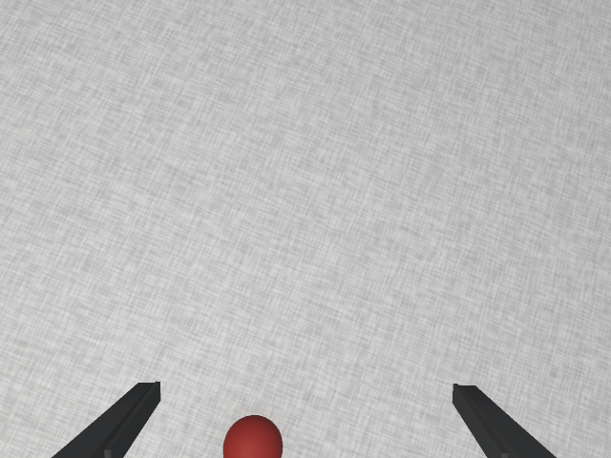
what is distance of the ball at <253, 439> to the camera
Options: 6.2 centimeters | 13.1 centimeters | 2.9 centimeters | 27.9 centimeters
27.9 centimeters
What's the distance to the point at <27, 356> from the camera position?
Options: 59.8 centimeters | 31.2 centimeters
31.2 centimeters
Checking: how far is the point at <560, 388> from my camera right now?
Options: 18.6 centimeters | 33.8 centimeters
33.8 centimeters
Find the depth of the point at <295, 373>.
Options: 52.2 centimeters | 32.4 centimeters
32.4 centimeters
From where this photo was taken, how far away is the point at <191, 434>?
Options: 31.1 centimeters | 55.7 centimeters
31.1 centimeters
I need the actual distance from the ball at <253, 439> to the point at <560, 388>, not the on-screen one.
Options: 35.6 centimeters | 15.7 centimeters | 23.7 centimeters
23.7 centimeters
